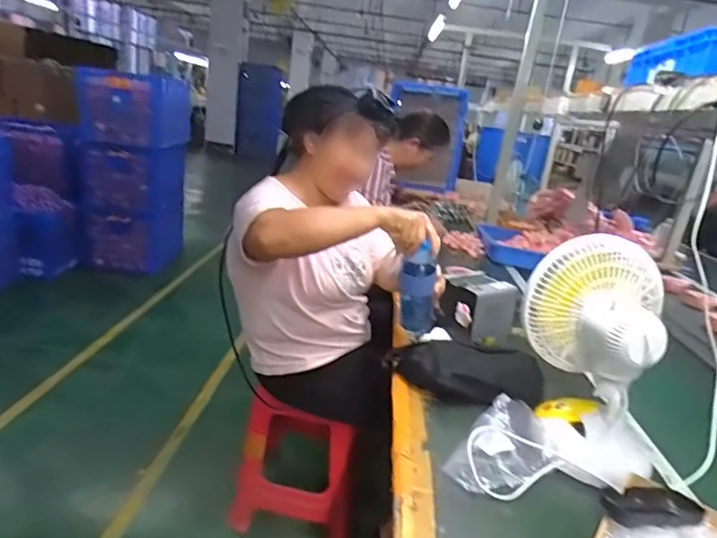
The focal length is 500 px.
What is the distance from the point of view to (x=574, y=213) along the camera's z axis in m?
2.291

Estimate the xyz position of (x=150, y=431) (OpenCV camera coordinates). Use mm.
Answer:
(-759, 594, 1824)

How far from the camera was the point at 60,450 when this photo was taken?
161.9 centimetres

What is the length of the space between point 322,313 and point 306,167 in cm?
33.8

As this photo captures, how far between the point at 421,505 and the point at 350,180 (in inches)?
28.74

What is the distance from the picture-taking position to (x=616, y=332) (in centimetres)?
66.0

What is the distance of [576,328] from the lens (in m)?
0.732

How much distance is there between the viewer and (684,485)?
711 mm

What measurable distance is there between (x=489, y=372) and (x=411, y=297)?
0.655 ft

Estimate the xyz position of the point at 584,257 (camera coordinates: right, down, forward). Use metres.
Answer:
(0.329, -0.016, 0.727)

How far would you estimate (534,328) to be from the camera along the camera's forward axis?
0.762 m

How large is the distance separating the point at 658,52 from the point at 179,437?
1.829 metres

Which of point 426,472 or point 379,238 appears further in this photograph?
point 379,238

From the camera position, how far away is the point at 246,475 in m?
1.328

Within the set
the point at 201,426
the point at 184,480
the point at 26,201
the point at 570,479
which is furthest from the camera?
the point at 26,201

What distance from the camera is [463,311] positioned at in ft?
3.401

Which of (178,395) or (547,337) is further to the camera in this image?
(178,395)

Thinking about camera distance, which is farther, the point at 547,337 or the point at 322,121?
the point at 322,121

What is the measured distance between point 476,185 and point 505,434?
2181mm

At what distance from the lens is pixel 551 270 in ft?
2.434

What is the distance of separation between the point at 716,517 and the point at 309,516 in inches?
38.65

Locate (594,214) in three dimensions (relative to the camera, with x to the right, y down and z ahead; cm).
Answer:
(106.3, -24.6, 224.7)

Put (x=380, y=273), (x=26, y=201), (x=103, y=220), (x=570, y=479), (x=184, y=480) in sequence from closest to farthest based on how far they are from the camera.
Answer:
(x=570, y=479) → (x=380, y=273) → (x=184, y=480) → (x=26, y=201) → (x=103, y=220)
